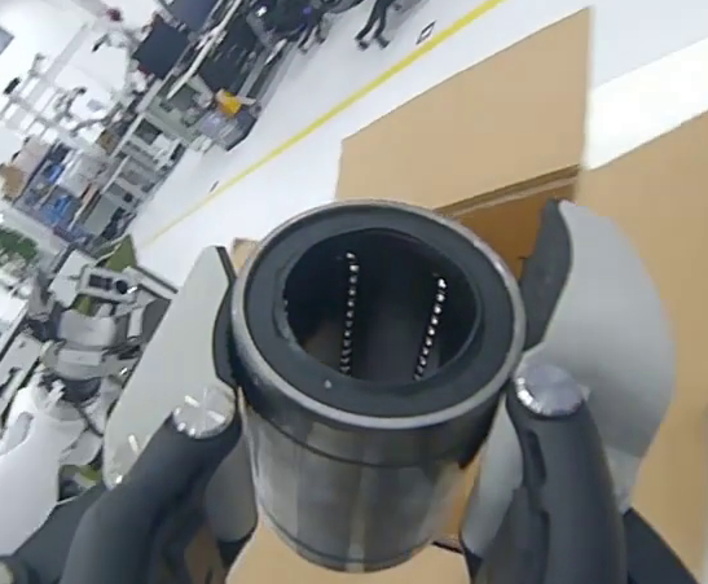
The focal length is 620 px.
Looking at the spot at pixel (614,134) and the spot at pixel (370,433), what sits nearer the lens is the spot at pixel (370,433).
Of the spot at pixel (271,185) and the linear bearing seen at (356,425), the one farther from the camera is the spot at pixel (271,185).
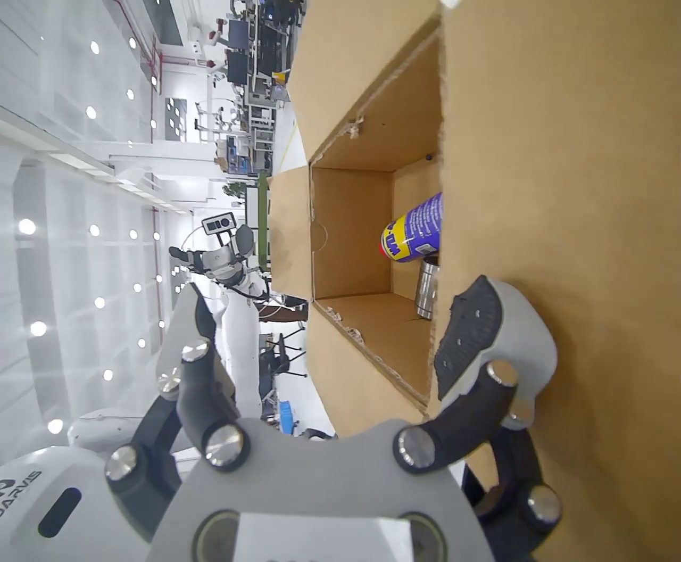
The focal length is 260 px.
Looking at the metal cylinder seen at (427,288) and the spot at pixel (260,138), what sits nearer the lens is the metal cylinder seen at (427,288).
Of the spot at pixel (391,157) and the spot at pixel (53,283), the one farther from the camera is the spot at pixel (53,283).
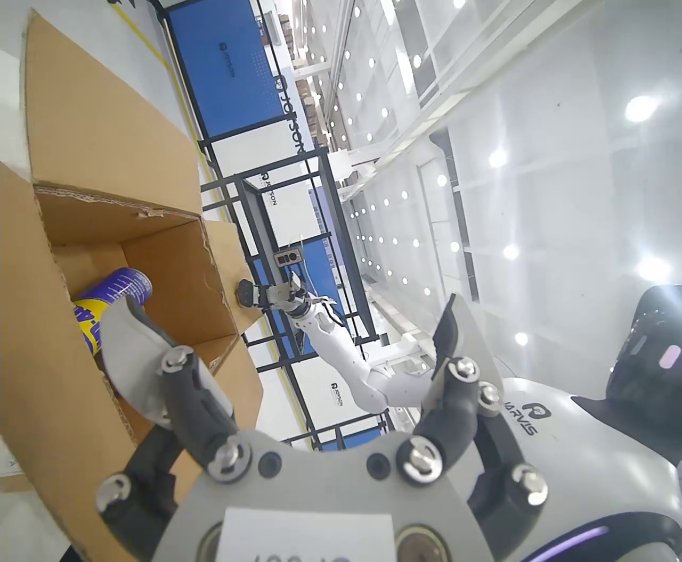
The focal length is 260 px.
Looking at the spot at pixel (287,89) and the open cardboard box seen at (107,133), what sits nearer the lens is the open cardboard box seen at (107,133).
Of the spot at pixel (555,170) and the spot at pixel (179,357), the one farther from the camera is the spot at pixel (555,170).
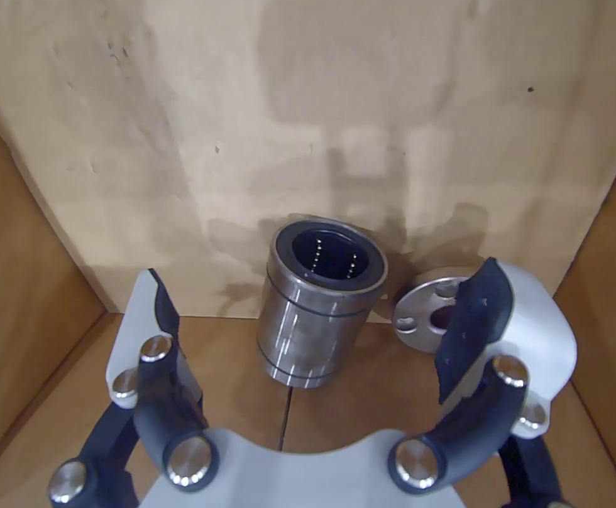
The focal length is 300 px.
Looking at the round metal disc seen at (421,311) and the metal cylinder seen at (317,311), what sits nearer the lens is the metal cylinder.
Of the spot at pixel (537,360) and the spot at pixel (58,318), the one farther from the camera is the spot at pixel (58,318).
